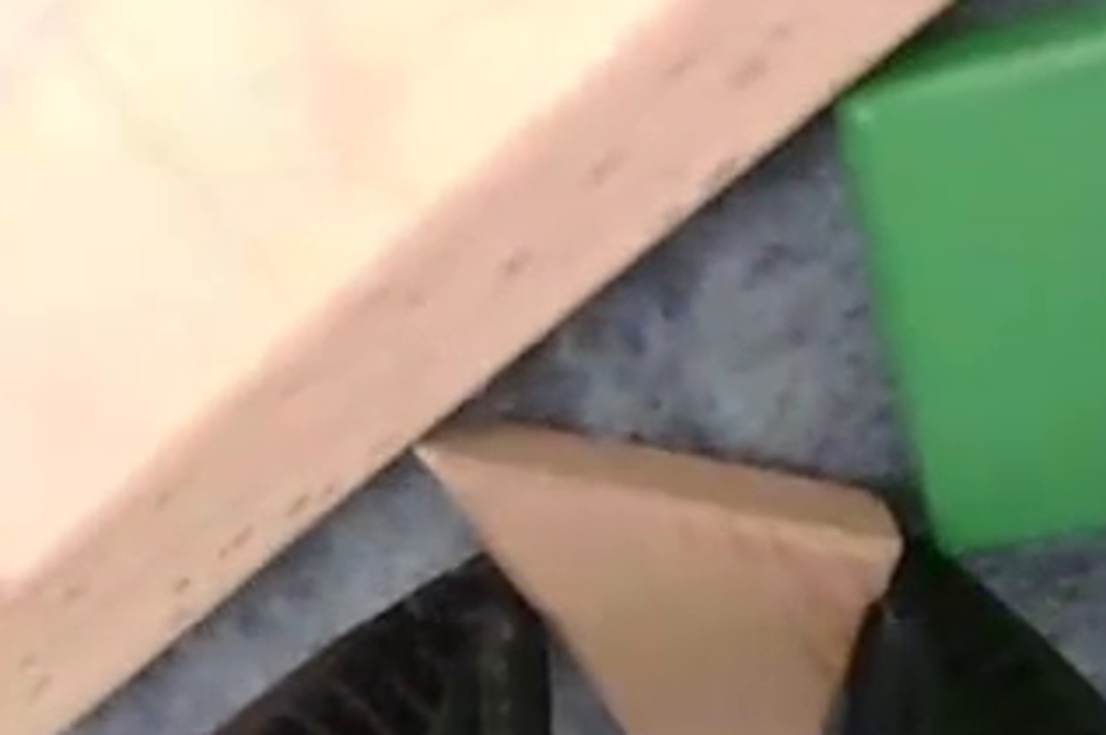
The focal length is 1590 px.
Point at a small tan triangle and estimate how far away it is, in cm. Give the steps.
Location: (705, 586)
Endpoints: (586, 670), (833, 486)
Apparent size = √((833 − 586)² + (670 − 486)²) = 308 px
Actual size ≈ 2.3 cm
Depth = focal length × actual size / apparent size = 1590 × 2.3 / 308 = 11.9 cm
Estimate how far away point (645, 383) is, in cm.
11.5
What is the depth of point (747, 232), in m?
0.110
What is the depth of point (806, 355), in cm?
11.4
